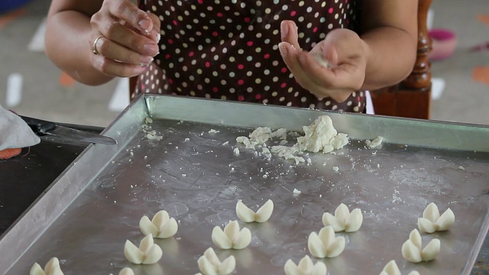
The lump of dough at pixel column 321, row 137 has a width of 0.055 meters.
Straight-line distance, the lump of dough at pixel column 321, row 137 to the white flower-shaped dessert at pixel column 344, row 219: 0.163 meters.
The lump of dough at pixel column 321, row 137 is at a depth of 1.292 meters.
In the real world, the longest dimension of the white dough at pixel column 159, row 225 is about 0.039 meters.
